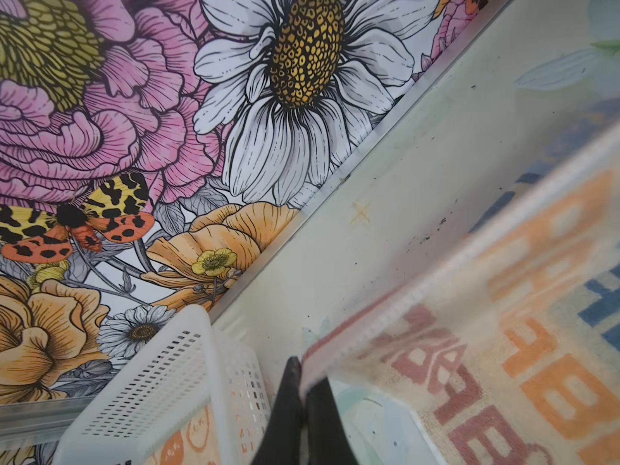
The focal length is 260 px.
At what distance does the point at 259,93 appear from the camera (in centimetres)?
27.0

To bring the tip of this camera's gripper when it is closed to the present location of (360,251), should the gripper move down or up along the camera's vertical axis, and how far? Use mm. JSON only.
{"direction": "up", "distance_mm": 28}

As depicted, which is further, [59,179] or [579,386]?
[59,179]

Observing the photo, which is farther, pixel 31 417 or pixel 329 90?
pixel 31 417

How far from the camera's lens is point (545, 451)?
18.1 cm

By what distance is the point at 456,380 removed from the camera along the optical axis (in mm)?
218

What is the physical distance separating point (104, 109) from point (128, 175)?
6.3 cm

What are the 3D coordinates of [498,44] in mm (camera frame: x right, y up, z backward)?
(204, 191, -281)

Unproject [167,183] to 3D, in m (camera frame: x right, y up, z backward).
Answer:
(-0.159, 0.052, -0.287)

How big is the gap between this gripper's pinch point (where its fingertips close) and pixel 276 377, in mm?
254

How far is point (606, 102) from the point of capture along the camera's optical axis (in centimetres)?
21.4

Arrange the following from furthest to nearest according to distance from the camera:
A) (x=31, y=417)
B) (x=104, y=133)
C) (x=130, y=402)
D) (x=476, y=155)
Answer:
(x=31, y=417)
(x=130, y=402)
(x=476, y=155)
(x=104, y=133)

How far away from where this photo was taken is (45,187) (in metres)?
0.238

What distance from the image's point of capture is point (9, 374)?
35.6 cm

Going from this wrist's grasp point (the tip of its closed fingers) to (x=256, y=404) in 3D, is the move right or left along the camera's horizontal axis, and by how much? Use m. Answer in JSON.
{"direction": "left", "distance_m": 0.054}

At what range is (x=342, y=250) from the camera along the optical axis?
31.8 centimetres

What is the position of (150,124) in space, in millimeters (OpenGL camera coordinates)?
(-152, 97, -243)

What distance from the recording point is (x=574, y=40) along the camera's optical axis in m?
0.241

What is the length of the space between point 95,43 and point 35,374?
444 mm

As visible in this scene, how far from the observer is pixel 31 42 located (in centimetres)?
17.8

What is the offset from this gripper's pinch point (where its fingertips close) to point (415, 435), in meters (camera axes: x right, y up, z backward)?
(0.090, -0.109, -0.128)

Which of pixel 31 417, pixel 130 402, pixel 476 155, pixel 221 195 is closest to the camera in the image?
pixel 476 155

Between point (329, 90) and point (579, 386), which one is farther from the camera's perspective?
point (329, 90)

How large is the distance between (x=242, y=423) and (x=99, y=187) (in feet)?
0.835

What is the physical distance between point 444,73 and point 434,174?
5.02 inches

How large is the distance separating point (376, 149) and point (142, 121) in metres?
0.261

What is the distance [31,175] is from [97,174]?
4.8 cm
